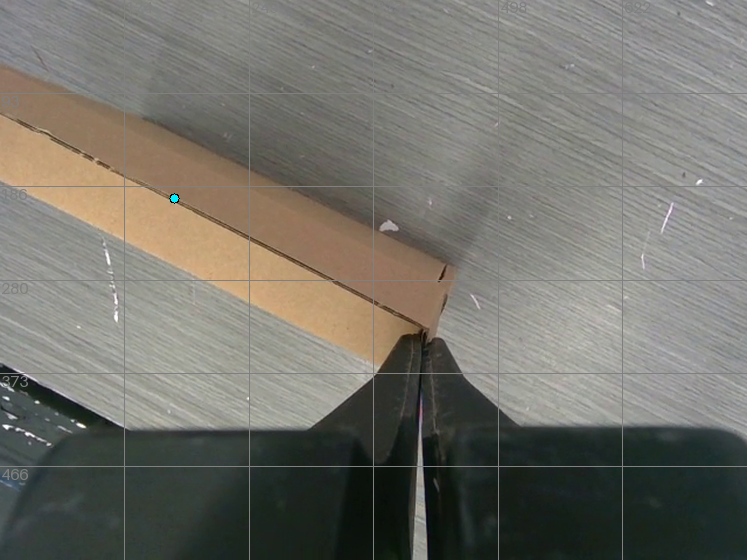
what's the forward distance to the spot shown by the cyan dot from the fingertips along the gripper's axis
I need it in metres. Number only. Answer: 0.036
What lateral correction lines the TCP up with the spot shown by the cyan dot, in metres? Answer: left by 0.074
